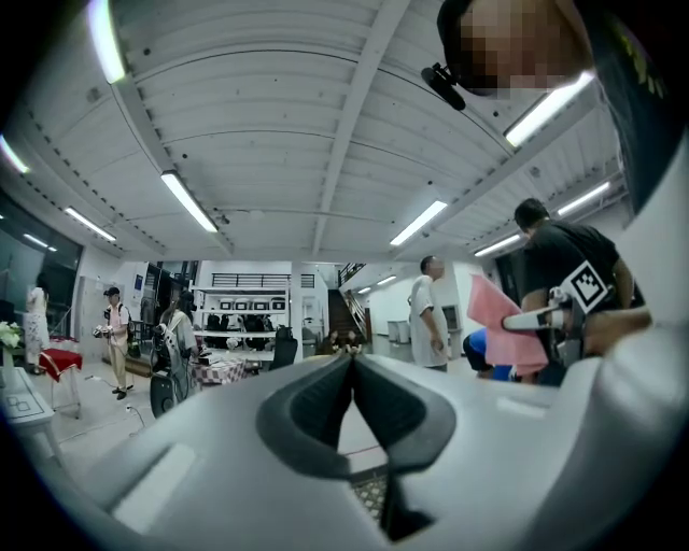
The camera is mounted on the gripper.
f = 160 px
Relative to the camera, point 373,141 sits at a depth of 135 centimetres.
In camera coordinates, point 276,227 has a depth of 270 centimetres.
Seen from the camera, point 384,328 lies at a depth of 521 centimetres.
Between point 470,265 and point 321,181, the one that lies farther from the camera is point 470,265.
